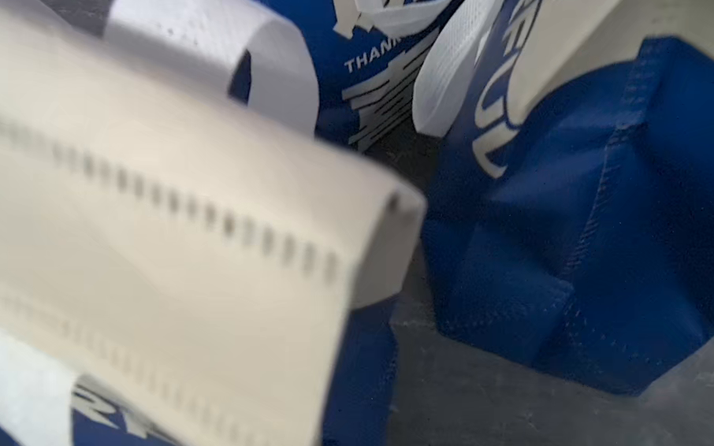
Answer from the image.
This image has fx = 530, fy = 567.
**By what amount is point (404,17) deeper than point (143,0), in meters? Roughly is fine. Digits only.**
0.16

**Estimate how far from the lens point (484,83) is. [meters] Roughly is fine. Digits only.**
0.22

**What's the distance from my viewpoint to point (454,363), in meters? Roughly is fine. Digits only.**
0.31

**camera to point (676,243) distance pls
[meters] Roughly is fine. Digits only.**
0.21

